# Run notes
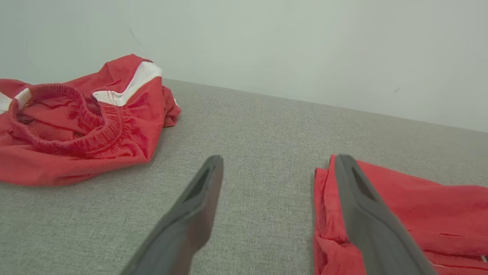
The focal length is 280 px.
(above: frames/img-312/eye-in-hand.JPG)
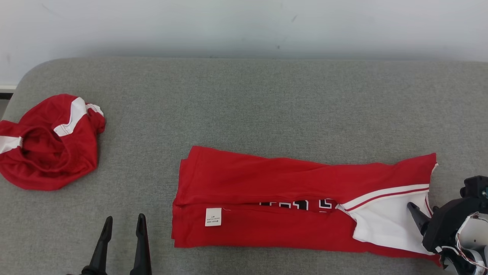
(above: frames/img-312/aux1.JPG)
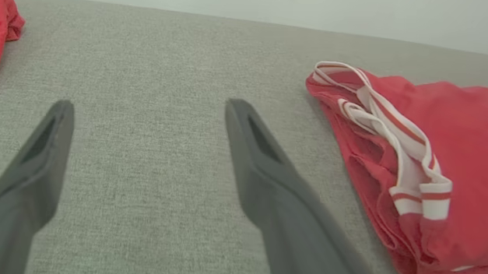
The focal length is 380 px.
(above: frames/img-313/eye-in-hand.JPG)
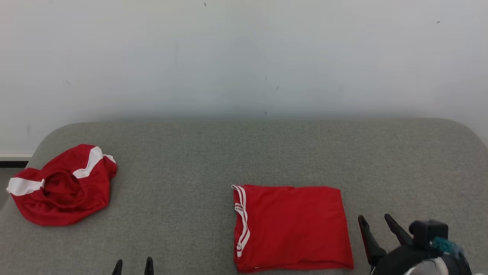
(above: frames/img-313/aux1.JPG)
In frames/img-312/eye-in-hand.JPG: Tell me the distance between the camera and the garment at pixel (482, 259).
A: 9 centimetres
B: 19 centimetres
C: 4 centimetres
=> B
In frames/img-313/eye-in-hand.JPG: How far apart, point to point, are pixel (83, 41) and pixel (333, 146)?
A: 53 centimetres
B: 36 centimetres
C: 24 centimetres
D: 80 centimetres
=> C
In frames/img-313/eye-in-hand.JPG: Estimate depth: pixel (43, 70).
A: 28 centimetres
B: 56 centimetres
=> A
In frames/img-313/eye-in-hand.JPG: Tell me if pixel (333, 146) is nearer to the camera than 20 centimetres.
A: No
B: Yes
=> A
